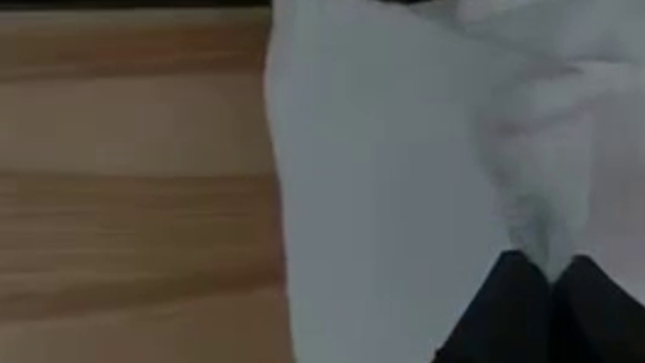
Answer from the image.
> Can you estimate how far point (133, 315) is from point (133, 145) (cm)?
Approximately 3.7 centimetres.
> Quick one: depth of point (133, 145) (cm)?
The camera is 18.9 centimetres from point (133, 145).
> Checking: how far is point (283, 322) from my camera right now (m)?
I'd estimate 0.188 metres.
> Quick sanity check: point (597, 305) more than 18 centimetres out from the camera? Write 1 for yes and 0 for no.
0
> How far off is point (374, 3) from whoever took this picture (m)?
About 0.188 metres.
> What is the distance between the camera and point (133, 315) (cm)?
18.4 centimetres or so.
